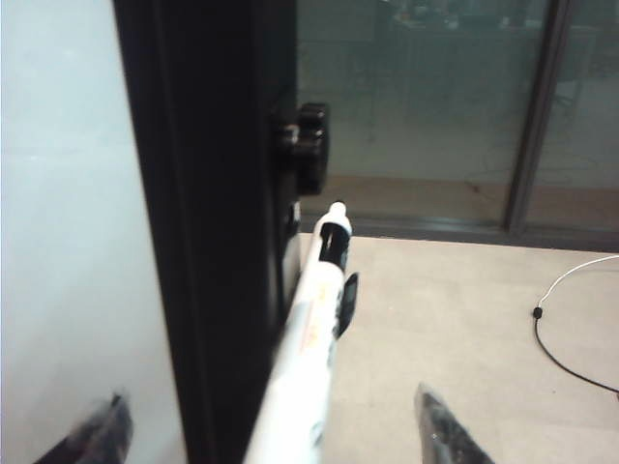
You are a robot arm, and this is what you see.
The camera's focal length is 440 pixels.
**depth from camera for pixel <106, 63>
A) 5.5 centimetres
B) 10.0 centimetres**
B

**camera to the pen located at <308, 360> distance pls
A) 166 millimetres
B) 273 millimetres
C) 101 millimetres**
C

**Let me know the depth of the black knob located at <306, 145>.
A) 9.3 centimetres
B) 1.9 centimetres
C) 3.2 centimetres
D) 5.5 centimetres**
A

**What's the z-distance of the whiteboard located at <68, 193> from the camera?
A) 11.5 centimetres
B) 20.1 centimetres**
A

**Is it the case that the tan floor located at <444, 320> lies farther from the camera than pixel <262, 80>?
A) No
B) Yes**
B

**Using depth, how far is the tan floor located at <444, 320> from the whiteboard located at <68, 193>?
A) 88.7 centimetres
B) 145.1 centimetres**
B

